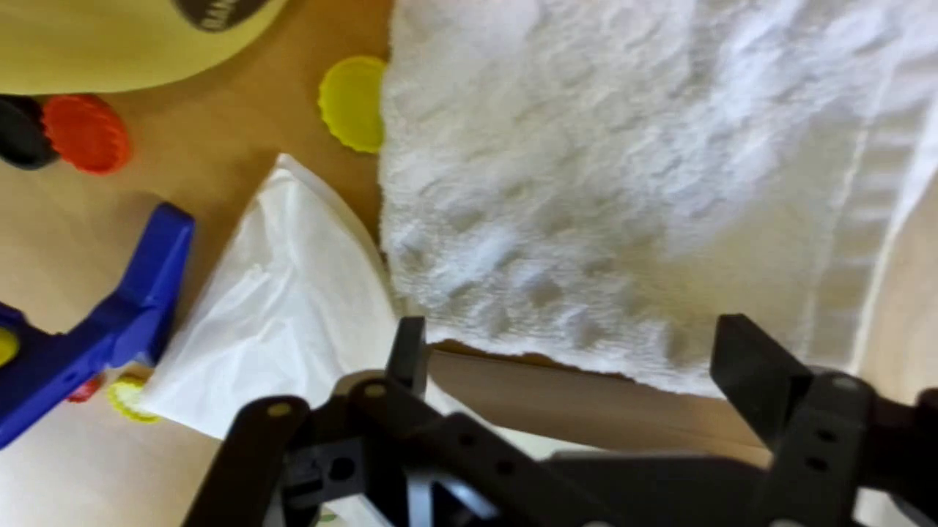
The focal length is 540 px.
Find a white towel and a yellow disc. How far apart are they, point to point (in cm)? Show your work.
White towel: at (571, 176), depth ≈ 17.1 cm
Yellow disc: at (353, 102), depth ≈ 18.5 cm
Offset in the image plane ≈ 7.8 cm
Depth offset = 18.5 - 17.1 = 1.4 cm
Total distance = sqrt(offset in the image plane^2 + depth offset^2) = sqrt(7.8^2 + 1.4^2) = 7.9 cm
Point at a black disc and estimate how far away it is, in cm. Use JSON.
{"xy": [23, 132], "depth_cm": 21.5}
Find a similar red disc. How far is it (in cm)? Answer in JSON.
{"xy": [87, 135], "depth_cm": 21.1}
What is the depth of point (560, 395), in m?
0.226
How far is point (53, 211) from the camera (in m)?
0.243
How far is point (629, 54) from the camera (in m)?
0.147
